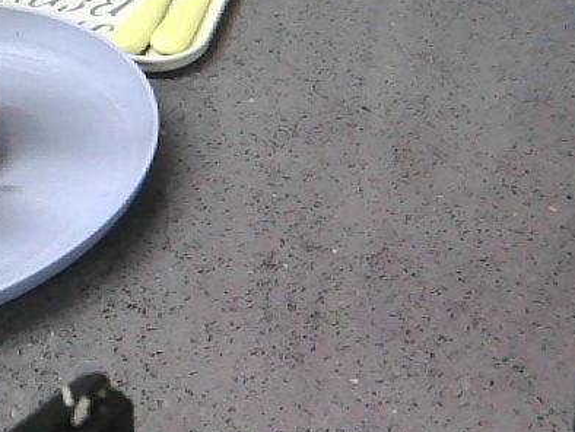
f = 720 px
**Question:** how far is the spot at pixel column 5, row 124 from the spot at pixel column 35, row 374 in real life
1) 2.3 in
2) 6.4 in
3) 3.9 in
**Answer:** 2) 6.4 in

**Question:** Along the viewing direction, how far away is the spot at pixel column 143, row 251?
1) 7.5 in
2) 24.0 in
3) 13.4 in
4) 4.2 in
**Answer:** 3) 13.4 in

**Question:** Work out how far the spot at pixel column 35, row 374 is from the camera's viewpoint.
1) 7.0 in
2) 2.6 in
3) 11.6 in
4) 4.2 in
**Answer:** 3) 11.6 in

